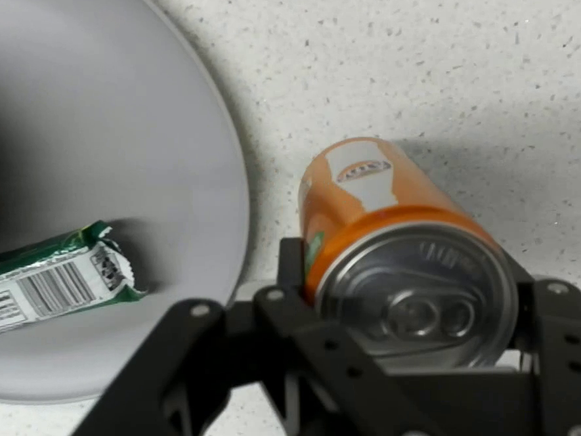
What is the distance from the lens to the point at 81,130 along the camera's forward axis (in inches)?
9.45

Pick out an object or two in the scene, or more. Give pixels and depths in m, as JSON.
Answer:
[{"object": "orange can", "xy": [385, 184], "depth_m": 0.150}, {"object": "gray plate", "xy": [123, 130], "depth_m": 0.240}]

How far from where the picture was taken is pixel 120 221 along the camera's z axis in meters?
0.261

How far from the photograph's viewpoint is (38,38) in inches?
8.71

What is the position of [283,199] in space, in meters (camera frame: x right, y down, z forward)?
(-0.004, -0.010, 0.260)

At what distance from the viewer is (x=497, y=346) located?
0.446 ft

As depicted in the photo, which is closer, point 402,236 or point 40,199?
point 402,236

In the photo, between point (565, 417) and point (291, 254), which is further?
point (291, 254)

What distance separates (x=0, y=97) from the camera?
233mm

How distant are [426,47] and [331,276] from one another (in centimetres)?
14.7

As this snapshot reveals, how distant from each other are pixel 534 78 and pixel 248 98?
0.464 feet

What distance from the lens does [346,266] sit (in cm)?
13.0

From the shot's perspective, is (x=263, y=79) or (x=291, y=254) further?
(x=263, y=79)

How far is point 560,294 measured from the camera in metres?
0.120

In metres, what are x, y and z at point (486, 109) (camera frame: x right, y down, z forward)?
(0.099, -0.055, 0.240)

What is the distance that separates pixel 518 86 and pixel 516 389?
189mm

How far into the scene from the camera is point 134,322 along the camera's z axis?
28.7cm

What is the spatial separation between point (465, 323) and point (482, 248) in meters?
0.022
